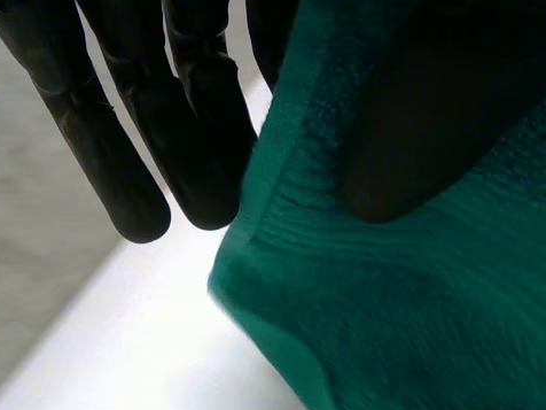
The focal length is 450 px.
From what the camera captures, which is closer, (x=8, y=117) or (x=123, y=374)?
(x=123, y=374)

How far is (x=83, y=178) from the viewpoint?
1.885ft

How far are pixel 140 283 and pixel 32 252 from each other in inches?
6.85

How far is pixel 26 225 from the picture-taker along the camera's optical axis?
522 millimetres

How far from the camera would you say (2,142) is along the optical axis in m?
0.52

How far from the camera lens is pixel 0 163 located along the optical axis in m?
0.52

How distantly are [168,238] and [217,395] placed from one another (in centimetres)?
28.1

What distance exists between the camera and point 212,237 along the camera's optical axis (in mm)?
398

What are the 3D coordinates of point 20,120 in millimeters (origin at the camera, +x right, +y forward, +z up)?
(-303, 537, 102)

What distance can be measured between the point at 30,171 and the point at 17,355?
215 mm

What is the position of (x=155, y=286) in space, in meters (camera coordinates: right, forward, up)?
(-0.107, 0.403, -0.074)

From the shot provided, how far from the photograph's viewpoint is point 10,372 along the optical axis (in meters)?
0.48

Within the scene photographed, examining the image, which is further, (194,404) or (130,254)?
(130,254)

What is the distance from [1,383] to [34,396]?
104mm

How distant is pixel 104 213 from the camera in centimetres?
58.5

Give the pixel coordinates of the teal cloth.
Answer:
[468, 356]

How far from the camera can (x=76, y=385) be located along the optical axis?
35.8cm

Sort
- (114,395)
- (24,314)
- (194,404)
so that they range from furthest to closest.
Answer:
1. (24,314)
2. (114,395)
3. (194,404)
